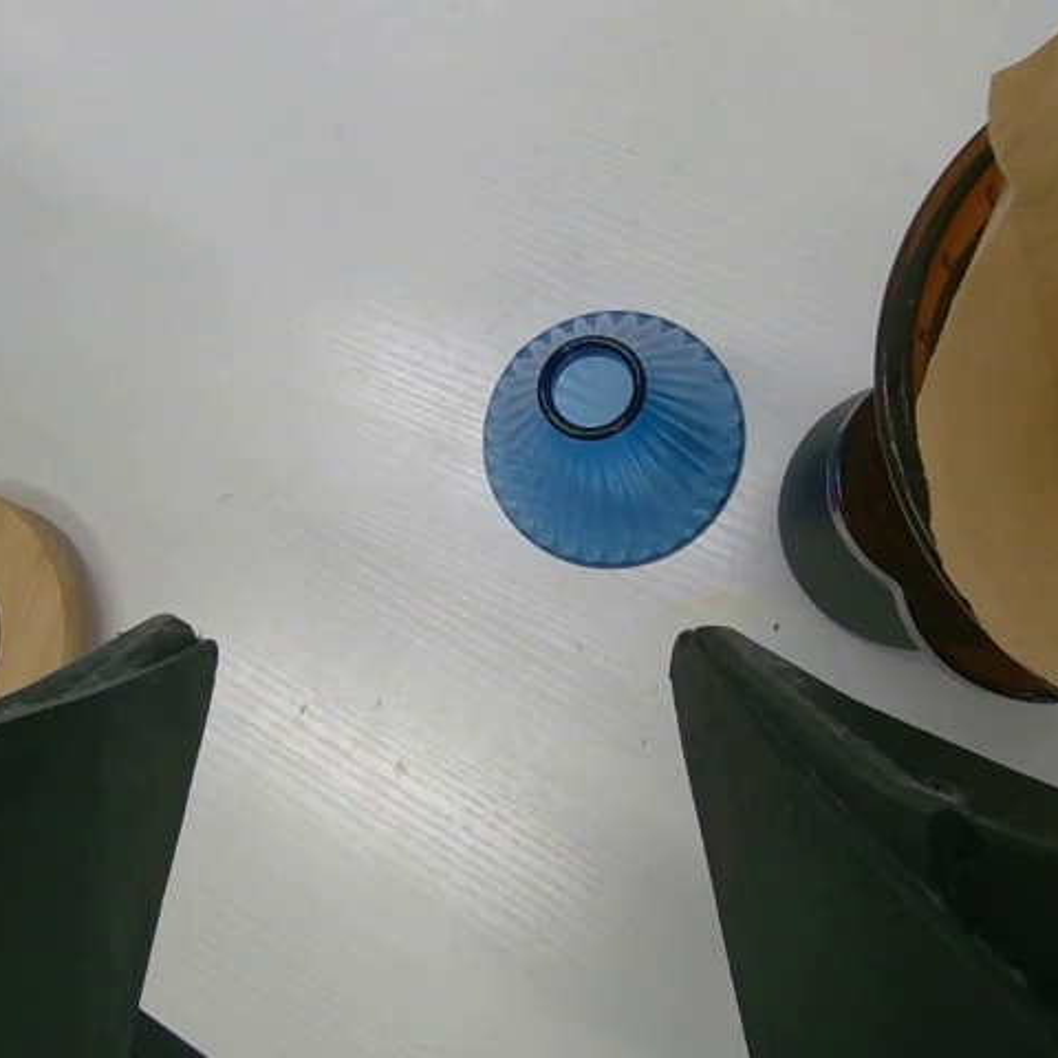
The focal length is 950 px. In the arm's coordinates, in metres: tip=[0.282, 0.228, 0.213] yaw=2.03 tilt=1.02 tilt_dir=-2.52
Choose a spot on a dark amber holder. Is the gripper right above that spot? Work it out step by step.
Dark amber holder: at (898, 331)
Where the gripper would land: (585, 643)
Error right in the image ≈ 0.067 m
Error up in the image ≈ 0.043 m
Image right, in the arm's axes = (cos(yaw), sin(yaw)) = (cos(2.03), sin(2.03)) = (-0.443, 0.896)
Image up, in the arm's axes = (-sin(yaw), cos(yaw)) = (-0.896, -0.443)
Move = error right * image right + error up * image up = 0.067 * (-0.443, 0.896) + 0.043 * (-0.896, -0.443) = (-0.068, 0.041) m
Target = tip + move = (0.282, 0.228) + (-0.068, 0.041) = (0.214, 0.269) m
Distance to move = sqrt((-0.068)^2 + 0.041^2) = 0.079 m
Lined up (within 0.02 m)? 0.079 >= 0.02, so no
